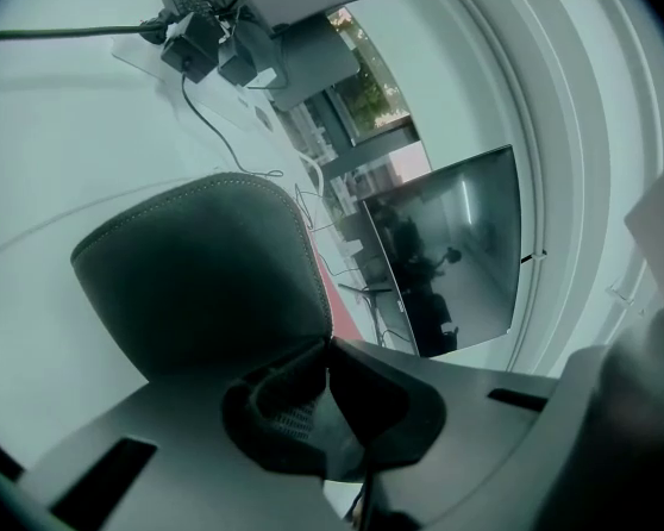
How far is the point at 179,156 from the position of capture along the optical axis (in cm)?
12.1

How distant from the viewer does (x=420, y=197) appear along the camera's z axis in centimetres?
33.4

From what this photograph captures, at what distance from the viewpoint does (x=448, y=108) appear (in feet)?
1.657

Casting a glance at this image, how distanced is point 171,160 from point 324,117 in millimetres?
785

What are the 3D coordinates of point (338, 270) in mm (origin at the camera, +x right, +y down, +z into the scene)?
(16, 13, 444)

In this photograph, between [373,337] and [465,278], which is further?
[373,337]

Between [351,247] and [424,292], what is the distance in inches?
9.73

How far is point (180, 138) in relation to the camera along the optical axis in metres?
0.123

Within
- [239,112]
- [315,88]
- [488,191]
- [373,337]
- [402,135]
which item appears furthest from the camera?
[402,135]

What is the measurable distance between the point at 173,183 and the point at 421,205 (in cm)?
40.0

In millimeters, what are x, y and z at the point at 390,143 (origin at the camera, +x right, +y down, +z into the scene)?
(254, -514, 651)

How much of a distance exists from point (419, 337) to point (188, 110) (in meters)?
0.753

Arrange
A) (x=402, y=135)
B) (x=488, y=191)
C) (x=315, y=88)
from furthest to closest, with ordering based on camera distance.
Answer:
(x=402, y=135) → (x=315, y=88) → (x=488, y=191)

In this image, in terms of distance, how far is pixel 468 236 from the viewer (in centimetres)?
35.7

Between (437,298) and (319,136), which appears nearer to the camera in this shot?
(437,298)

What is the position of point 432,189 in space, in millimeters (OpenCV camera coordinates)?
(206, -151, 322)

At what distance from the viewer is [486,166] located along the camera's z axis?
0.895 ft

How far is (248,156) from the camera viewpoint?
0.229 meters

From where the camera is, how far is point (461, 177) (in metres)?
0.297

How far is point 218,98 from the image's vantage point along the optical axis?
172 mm

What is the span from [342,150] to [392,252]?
0.578 metres

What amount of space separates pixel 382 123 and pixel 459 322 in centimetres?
82.2

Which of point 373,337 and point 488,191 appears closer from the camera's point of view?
point 488,191
